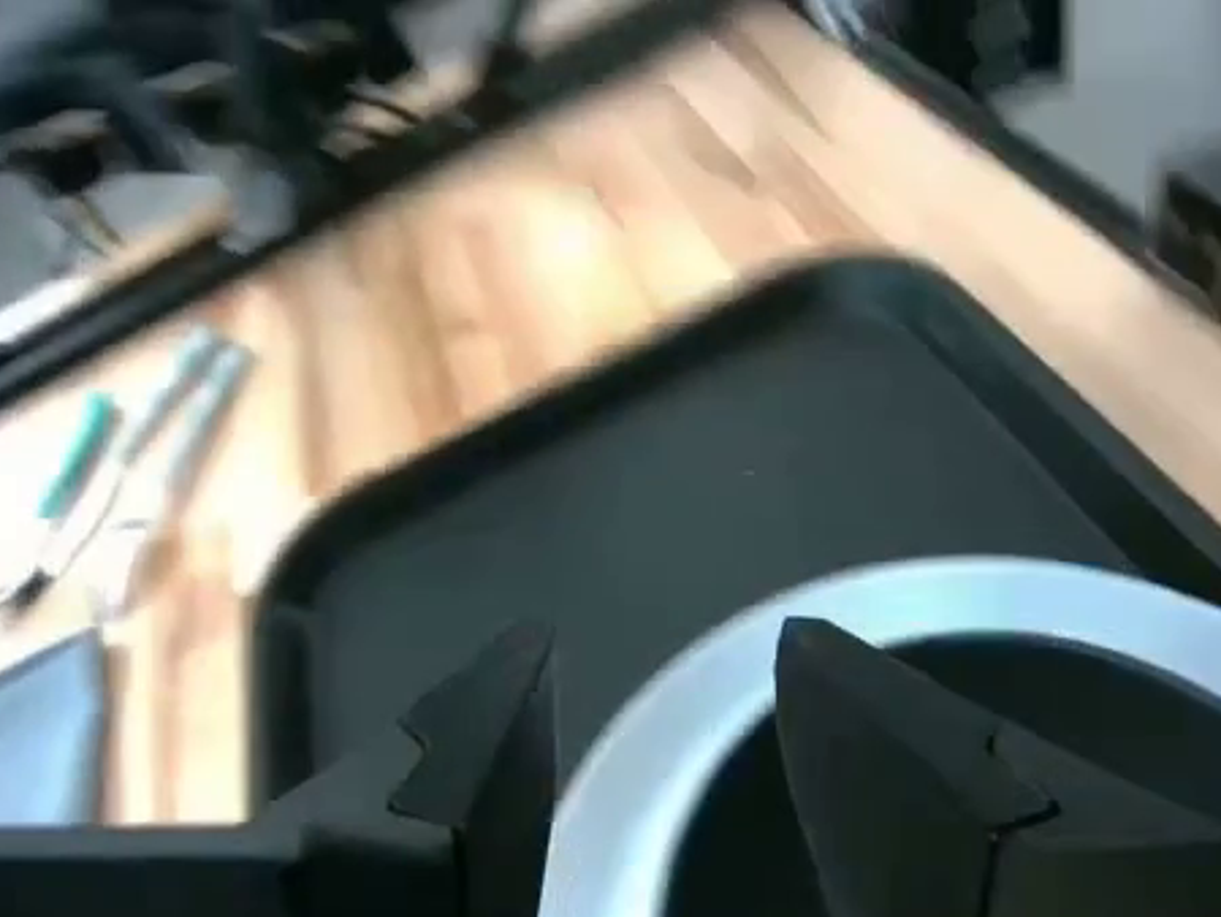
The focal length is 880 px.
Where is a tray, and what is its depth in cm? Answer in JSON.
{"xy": [837, 432], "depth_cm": 41.6}
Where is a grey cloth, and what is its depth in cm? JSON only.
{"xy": [4, 742], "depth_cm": 47.4}
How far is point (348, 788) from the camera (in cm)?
6.3
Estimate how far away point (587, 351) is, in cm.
53.1
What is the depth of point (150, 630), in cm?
50.6
